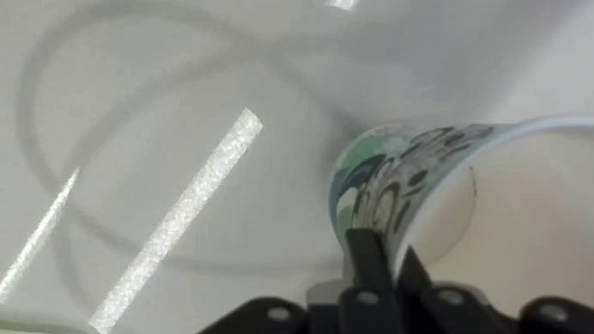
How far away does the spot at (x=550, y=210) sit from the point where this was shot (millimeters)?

The depth is 199mm.

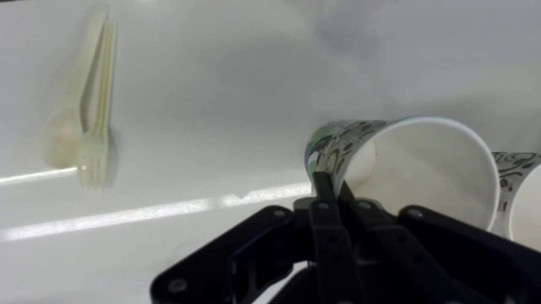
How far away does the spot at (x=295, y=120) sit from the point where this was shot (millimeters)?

The depth is 298mm.

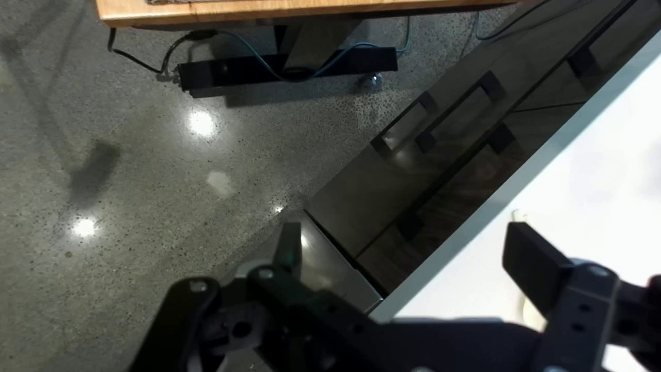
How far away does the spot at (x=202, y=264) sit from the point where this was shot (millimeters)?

The depth is 1230mm.

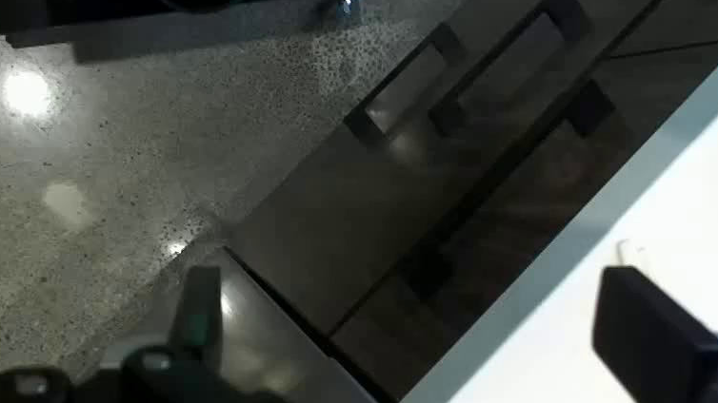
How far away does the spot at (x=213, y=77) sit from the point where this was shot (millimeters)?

The depth is 1222mm.

